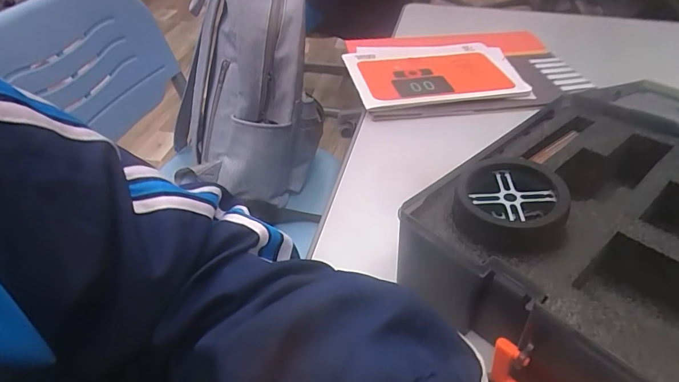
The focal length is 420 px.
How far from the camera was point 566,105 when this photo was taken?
376 millimetres

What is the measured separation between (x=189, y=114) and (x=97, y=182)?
60.9 centimetres

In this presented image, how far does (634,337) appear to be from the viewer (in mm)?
202

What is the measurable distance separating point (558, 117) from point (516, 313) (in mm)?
212

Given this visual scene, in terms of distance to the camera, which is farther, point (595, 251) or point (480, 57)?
point (480, 57)

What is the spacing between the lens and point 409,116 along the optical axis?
48.3cm

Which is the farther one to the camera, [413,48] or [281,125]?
[281,125]

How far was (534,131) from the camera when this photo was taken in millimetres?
344

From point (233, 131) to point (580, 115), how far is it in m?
0.488

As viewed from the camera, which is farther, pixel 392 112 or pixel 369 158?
pixel 369 158

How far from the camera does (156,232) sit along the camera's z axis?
0.236 meters

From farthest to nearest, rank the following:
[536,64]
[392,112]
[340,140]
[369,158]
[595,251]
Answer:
[340,140] > [536,64] > [369,158] > [392,112] > [595,251]

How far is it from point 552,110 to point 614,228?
0.151 meters

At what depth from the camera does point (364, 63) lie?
1.856ft

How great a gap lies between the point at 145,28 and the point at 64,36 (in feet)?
0.408

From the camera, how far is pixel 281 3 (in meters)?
0.626

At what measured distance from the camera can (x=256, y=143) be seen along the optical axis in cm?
65.4

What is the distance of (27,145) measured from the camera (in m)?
0.188

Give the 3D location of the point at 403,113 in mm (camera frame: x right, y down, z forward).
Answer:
(73, -88, 478)

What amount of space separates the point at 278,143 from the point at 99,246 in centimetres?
46.6

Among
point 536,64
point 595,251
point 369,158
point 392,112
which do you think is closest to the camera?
point 595,251

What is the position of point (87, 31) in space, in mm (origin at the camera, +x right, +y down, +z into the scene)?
(-410, -260, 680)

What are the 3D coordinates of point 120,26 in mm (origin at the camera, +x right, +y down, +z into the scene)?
(-370, -277, 706)
